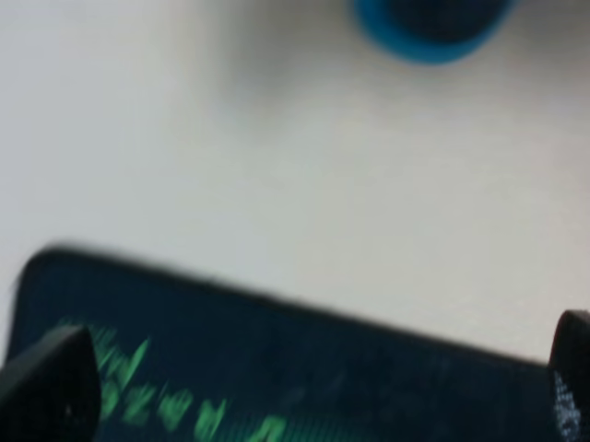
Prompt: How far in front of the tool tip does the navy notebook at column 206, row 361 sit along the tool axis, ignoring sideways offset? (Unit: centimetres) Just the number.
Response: 9.2

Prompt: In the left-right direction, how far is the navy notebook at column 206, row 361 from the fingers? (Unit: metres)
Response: 0.042 to the left

